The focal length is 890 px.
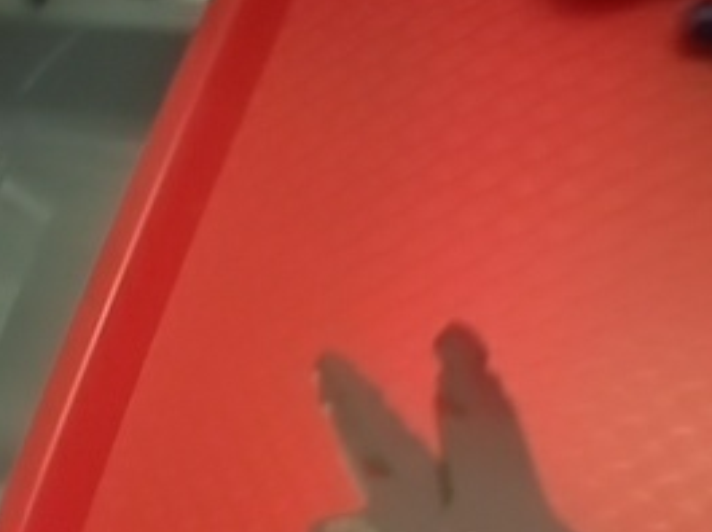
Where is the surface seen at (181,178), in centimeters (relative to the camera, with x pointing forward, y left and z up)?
(26.0, 4.9, 2.5)

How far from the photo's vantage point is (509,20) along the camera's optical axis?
10.26 inches

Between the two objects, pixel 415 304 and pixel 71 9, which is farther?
pixel 71 9

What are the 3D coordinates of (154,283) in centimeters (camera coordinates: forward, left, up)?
(25.1, 5.6, -0.5)

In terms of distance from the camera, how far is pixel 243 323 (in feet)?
0.793

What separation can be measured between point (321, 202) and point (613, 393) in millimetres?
96

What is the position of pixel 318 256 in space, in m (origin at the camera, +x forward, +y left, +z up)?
(0.244, 0.010, 0.003)

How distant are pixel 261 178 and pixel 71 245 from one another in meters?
0.071

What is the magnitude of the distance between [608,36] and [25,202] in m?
0.189

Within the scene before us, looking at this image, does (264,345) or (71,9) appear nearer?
(264,345)

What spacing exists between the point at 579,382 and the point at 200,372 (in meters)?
0.100

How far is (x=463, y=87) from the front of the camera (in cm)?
25.5

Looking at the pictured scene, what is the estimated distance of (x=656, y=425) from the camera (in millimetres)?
201

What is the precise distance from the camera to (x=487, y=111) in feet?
0.819

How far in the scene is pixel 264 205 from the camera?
25.7cm

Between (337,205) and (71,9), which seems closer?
(337,205)

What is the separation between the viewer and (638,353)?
0.210 metres

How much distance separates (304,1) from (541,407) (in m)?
0.149

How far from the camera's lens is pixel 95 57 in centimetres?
30.9

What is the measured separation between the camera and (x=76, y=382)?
234 millimetres

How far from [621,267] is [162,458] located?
12.8 centimetres
